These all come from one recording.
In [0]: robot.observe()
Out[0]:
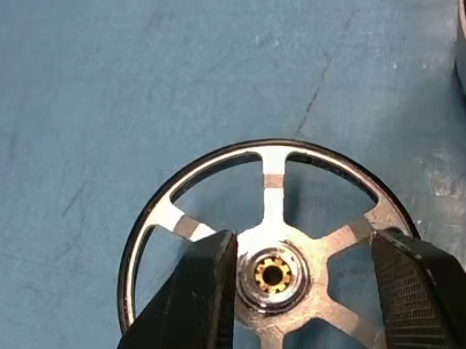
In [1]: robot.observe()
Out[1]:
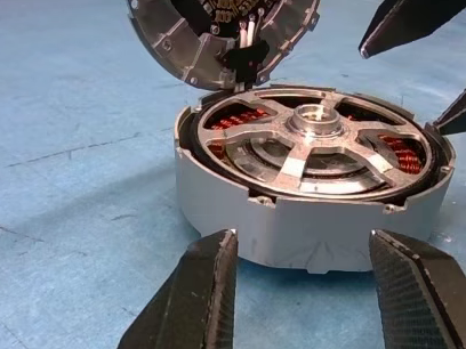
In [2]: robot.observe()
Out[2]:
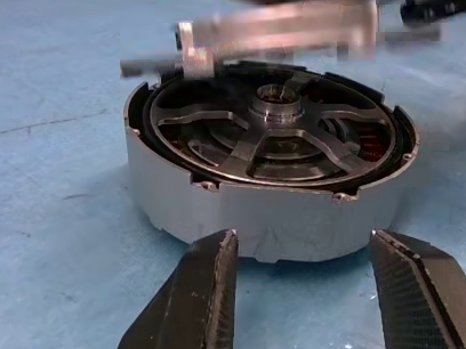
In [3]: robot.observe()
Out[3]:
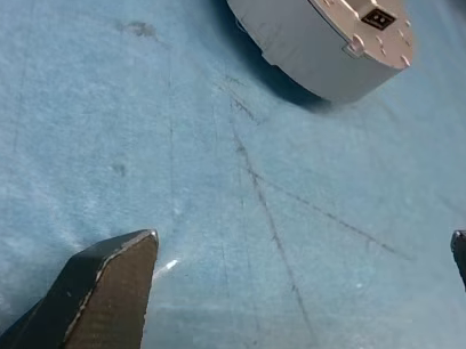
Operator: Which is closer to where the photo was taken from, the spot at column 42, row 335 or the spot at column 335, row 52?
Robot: The spot at column 42, row 335
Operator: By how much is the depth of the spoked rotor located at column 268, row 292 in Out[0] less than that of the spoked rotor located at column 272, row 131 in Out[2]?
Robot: 2.1 cm
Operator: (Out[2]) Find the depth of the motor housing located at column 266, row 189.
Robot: About 11.2 cm
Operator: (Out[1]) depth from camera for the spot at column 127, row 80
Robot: About 28.4 cm
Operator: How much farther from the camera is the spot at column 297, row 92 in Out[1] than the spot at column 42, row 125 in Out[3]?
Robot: 6.3 cm
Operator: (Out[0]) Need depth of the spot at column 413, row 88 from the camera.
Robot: About 15.0 cm
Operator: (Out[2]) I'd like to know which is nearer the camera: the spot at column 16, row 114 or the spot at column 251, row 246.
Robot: The spot at column 251, row 246
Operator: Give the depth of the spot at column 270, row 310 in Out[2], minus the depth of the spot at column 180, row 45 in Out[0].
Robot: -8.0 cm
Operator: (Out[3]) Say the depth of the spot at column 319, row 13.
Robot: About 15.3 cm
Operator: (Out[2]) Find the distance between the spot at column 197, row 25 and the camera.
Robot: About 11.6 cm
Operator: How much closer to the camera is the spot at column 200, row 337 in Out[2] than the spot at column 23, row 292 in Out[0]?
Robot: 12.1 cm
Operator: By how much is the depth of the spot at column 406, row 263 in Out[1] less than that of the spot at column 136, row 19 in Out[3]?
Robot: 7.3 cm
